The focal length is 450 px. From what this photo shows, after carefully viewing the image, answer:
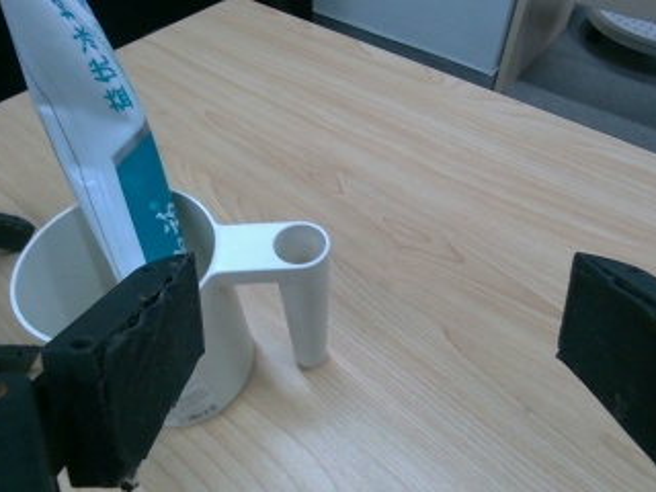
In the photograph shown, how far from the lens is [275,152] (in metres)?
0.35

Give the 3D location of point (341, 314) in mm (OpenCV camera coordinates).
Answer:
(8, 40, 260)

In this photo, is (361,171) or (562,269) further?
(361,171)

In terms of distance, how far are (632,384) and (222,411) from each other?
0.20m

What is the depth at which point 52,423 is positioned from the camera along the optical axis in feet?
0.21

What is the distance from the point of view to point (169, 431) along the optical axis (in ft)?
0.73

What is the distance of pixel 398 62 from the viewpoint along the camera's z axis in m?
0.43

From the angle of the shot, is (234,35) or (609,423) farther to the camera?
(234,35)

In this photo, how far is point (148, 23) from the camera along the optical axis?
1.48m

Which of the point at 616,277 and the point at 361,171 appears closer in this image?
the point at 616,277

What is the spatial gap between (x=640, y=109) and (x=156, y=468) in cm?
159.7

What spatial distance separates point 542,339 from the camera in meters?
0.24

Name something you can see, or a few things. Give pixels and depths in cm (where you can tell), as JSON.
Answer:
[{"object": "mug", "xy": [208, 359]}, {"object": "tube", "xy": [103, 134], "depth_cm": 16.4}, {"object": "handle", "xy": [306, 279], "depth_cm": 16.9}]

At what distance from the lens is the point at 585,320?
8.5 centimetres

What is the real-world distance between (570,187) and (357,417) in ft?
0.74

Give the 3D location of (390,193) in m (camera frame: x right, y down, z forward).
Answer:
(0.045, -0.038, 0.321)

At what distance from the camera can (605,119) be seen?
50.88 inches

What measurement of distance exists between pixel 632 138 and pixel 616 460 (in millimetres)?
1331
